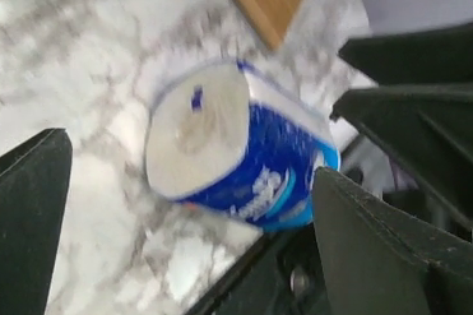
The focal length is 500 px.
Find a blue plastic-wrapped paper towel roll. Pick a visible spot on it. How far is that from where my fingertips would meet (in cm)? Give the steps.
Where the fingertips would meet: at (187, 178), depth ≈ 14.9 cm
Blue plastic-wrapped paper towel roll: at (235, 147), depth ≈ 31.8 cm
Ahead = object depth − fingertip depth = 31.8 − 14.9 = 16.9 cm
Right of the fingertips ≈ 2.3 cm
Down from the fingertips ≈ 0.1 cm
Total distance = √(ahead² + right² + down²) = √(16.9² + 2.3² + 0.1²) = 17.1 cm
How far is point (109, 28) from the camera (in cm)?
38.0
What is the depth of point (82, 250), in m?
0.338
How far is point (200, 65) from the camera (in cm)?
44.9
